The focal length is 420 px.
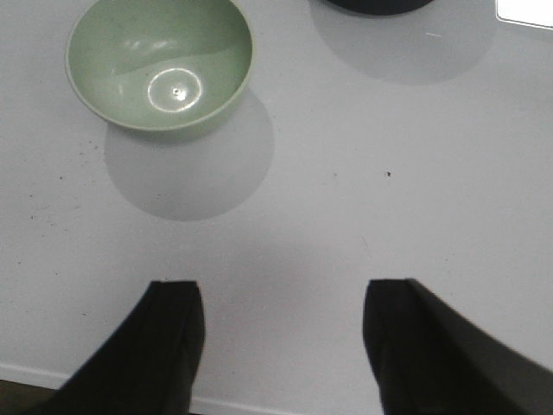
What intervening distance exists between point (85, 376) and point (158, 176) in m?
0.271

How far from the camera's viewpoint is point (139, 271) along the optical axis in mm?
311

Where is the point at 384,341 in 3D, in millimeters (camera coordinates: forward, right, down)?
(93, 24, 31)

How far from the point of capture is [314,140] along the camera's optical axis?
1.155ft

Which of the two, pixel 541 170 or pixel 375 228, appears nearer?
pixel 375 228

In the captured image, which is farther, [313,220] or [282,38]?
[282,38]

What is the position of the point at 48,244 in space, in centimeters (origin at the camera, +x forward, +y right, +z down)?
(31.6, -16.5, 3.4)

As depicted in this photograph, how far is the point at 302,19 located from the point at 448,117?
158mm

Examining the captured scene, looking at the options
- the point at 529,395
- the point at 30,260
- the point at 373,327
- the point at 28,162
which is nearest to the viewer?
the point at 529,395

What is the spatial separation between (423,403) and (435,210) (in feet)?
0.914

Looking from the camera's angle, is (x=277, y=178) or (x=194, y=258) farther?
(x=277, y=178)

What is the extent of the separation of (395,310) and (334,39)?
0.339 metres

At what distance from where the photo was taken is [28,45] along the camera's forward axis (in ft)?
1.237

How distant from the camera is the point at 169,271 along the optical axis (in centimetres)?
31.2

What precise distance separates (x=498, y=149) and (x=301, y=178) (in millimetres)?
166

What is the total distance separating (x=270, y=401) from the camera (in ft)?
0.933

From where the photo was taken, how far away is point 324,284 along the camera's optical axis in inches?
12.28

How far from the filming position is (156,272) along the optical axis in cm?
31.1

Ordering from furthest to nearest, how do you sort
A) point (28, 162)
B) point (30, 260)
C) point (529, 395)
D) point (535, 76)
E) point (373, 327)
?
point (535, 76), point (28, 162), point (30, 260), point (373, 327), point (529, 395)

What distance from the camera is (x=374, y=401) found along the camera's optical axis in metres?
0.286

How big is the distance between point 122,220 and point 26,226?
0.228 feet

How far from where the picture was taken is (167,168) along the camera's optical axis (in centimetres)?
34.0

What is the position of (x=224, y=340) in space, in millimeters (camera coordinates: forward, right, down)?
(297, -34, 99)
